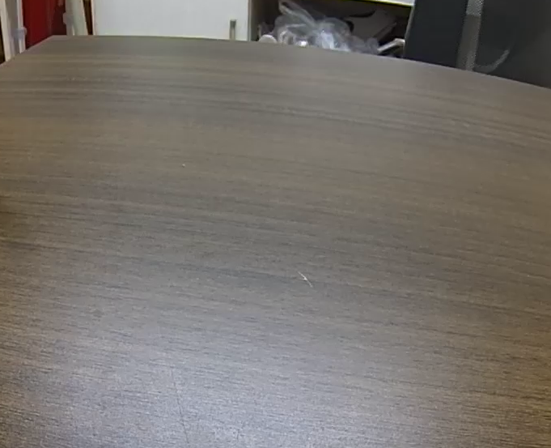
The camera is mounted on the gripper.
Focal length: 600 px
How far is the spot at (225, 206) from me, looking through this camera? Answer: 10.8 in
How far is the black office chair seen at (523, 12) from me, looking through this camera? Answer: 41.0 in
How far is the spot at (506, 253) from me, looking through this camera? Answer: 10.3 in
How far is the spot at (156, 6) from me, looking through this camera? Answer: 57.5 in
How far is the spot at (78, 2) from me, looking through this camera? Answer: 48.8 in
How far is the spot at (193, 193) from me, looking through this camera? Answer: 11.2 in
